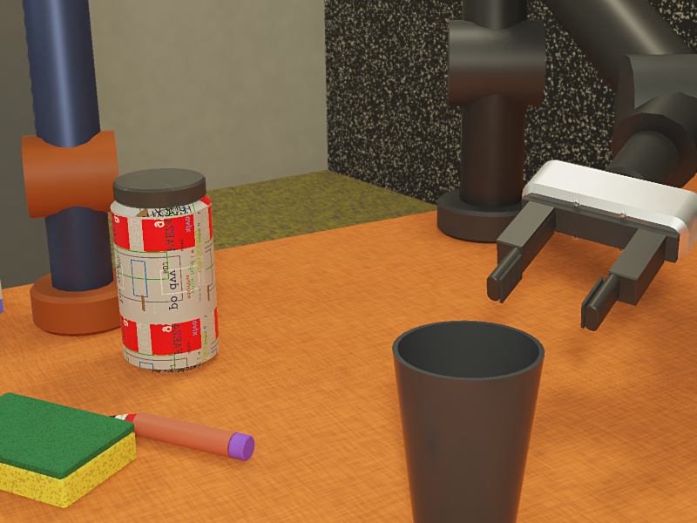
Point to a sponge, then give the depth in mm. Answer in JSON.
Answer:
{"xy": [58, 449], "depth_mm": 663}

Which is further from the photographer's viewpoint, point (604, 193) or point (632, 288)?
point (604, 193)

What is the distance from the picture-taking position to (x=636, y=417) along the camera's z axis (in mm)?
750

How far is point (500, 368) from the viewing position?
2.032ft

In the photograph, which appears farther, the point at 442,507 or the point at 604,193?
the point at 604,193

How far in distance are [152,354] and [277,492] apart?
207 mm

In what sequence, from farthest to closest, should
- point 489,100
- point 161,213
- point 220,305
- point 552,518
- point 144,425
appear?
point 489,100 → point 220,305 → point 161,213 → point 144,425 → point 552,518

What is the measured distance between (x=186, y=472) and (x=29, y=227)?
1.564 m

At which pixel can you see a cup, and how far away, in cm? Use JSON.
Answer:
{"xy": [466, 417], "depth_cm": 55.6}

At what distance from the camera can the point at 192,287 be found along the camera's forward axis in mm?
815

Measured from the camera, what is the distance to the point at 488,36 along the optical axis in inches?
43.13

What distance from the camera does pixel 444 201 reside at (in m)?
1.172

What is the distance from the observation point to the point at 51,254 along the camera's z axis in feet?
2.995

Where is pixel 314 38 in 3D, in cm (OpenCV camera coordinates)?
(-14.7, -97.7, 467.7)

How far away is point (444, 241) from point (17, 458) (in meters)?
0.603

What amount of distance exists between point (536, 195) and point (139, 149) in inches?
146.52

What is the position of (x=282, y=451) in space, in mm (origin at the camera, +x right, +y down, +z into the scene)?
(-44, 127, 712)

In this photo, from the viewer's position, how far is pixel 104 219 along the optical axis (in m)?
0.913

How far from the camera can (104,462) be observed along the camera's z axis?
672 mm
